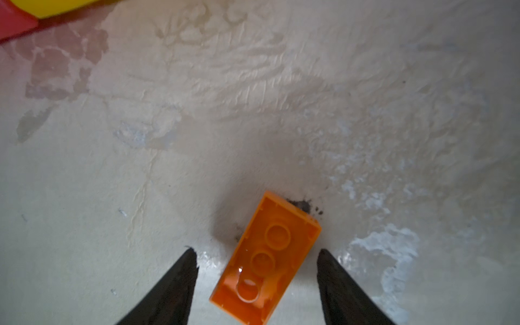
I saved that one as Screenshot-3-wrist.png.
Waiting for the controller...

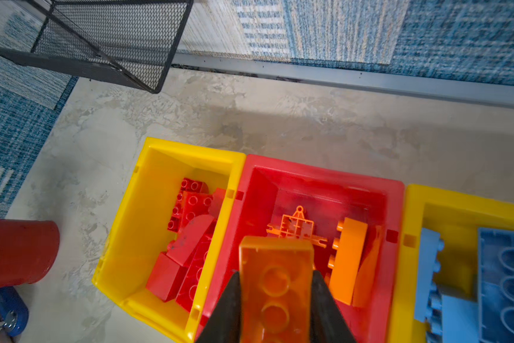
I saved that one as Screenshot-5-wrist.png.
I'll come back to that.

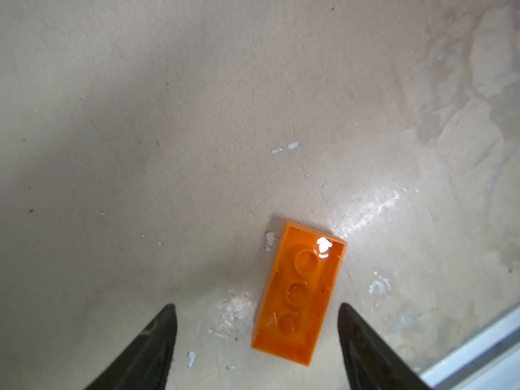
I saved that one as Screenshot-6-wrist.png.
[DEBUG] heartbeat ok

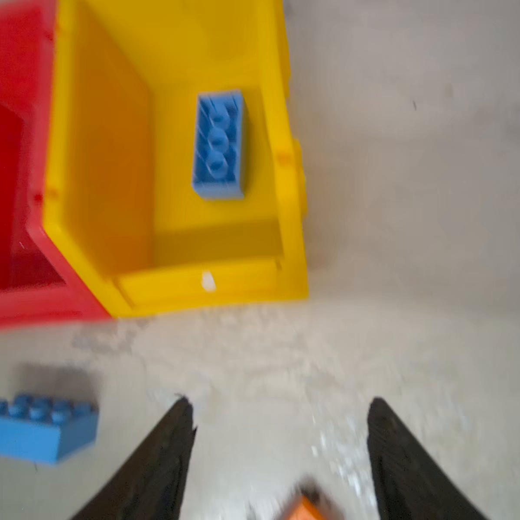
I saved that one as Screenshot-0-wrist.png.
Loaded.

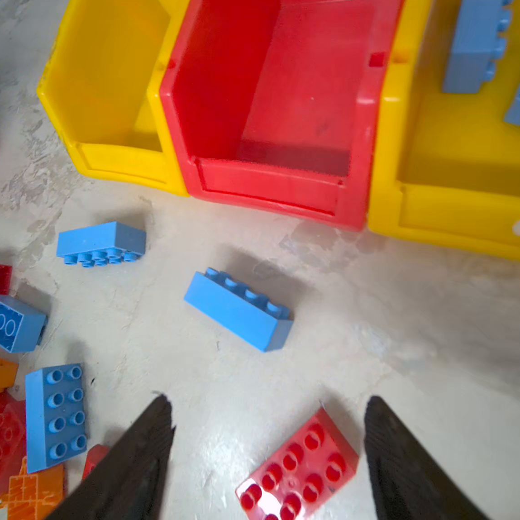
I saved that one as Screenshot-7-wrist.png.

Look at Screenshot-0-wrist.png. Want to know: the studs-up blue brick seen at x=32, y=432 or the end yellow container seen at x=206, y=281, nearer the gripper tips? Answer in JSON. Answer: {"result": "end yellow container"}
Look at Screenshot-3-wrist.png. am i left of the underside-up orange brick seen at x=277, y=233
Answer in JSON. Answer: {"result": true}
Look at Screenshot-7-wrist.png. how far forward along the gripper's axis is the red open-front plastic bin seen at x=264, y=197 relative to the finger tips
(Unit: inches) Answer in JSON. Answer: {"result_in": 4.8}
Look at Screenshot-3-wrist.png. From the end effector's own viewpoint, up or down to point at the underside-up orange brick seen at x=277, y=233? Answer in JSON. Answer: {"result": "up"}
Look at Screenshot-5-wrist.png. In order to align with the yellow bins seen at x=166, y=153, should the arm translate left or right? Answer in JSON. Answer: {"result": "left"}
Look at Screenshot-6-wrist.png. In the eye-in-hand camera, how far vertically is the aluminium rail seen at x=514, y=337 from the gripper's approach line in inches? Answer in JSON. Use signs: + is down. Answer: {"down_in": 1.5}
